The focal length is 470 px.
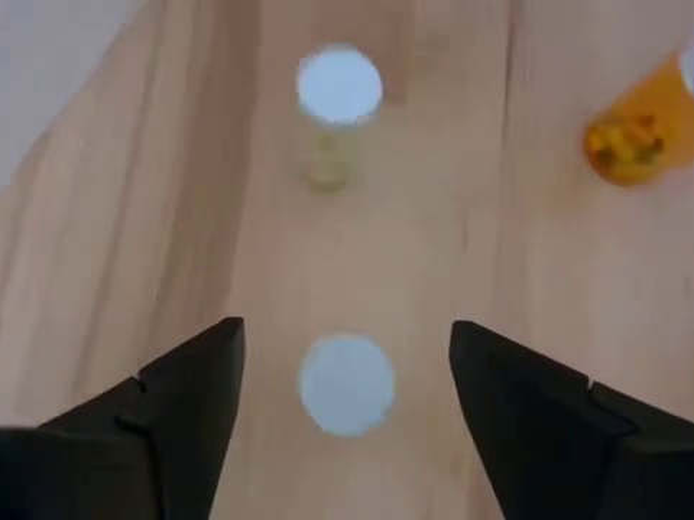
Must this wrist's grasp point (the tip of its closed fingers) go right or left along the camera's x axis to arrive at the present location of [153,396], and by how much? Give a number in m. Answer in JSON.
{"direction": "left", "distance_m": 0.031}

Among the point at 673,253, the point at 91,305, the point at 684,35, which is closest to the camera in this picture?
the point at 91,305

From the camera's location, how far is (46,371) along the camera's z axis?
162 mm

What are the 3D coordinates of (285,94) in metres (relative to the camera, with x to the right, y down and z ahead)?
(-0.026, -0.070, 0.197)

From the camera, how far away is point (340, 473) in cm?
17.3

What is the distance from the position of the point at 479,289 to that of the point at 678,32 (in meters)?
0.164

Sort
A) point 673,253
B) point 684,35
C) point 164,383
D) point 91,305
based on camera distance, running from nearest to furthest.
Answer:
point 164,383 → point 91,305 → point 673,253 → point 684,35

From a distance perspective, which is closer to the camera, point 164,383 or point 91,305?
point 164,383

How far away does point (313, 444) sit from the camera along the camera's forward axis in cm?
17.3

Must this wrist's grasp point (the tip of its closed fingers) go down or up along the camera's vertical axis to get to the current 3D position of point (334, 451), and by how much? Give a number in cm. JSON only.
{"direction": "down", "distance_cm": 5.1}

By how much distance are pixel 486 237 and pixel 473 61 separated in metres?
0.081

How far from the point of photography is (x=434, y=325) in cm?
18.9

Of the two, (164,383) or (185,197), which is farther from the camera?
(185,197)

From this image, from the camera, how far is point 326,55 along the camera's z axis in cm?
14.2

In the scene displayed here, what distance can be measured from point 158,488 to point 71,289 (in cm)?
13.7

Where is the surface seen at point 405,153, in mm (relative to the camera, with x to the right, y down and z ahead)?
(24, -45, 201)

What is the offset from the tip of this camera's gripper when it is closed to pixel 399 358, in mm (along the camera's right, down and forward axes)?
(18, 18, 74)

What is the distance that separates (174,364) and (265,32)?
169mm

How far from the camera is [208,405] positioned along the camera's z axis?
0.078m

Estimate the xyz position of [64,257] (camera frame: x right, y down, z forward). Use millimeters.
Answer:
(-108, -1, 171)

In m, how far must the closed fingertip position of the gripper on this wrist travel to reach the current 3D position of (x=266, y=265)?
0.082

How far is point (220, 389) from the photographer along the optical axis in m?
0.084

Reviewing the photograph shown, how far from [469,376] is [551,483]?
2.8 centimetres

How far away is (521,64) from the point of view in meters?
0.218

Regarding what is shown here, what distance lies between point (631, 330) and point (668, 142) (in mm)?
76

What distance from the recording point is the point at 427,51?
21.1cm
